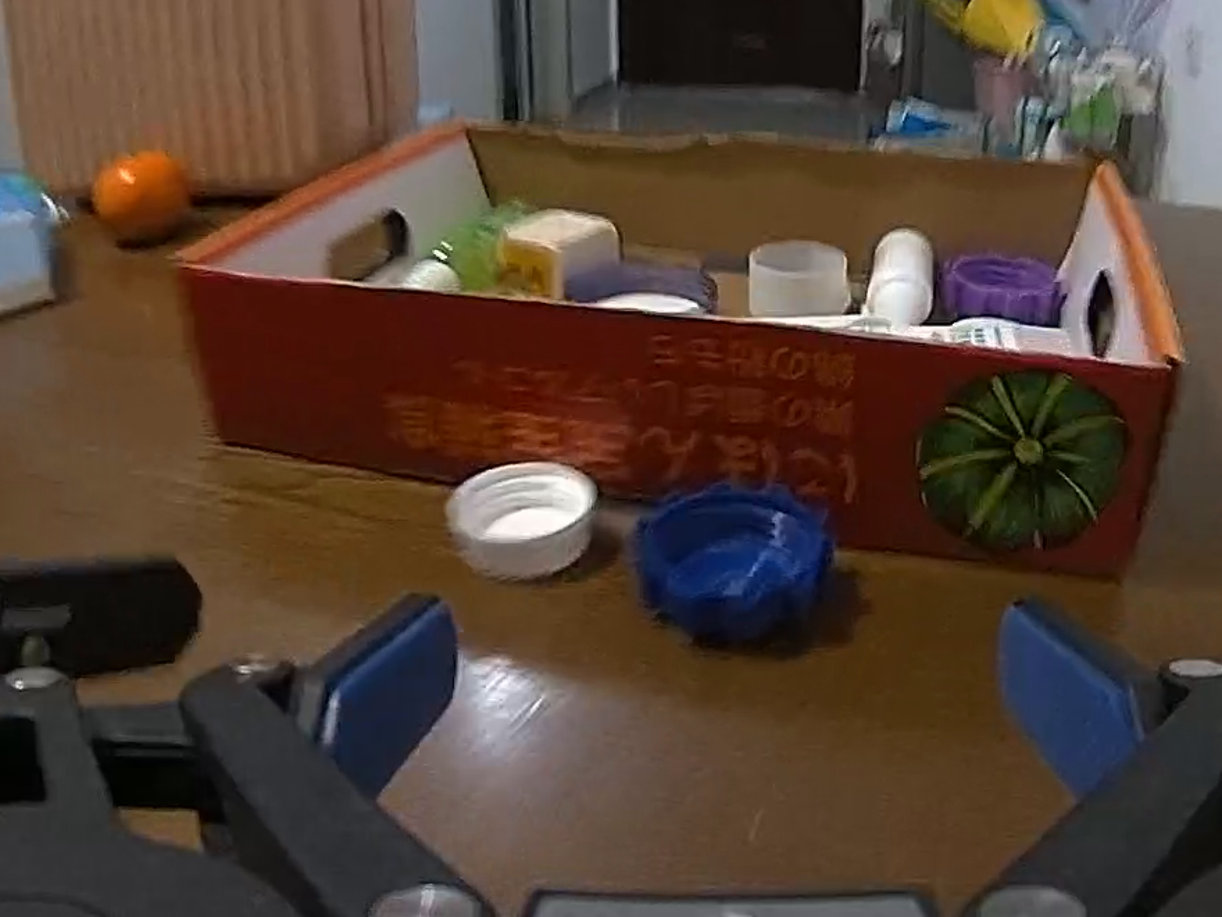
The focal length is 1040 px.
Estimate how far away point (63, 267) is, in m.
0.545
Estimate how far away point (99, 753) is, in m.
0.074
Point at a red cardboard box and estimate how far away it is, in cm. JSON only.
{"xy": [590, 393], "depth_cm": 30.2}
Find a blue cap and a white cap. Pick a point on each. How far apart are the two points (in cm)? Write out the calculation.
Blue cap: pixel (731, 580), depth ≈ 27.2 cm
White cap: pixel (524, 520), depth ≈ 29.8 cm
Gap across the image ≈ 6.2 cm
Depth gap = 29.8 − 27.2 = 2.6 cm
Distance = √(gap across the image² + depth gap²) = √(6.2² + 2.6²) = 6.7 cm
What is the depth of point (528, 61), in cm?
393.7
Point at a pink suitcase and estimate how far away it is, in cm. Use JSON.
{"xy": [202, 3], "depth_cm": 57.4}
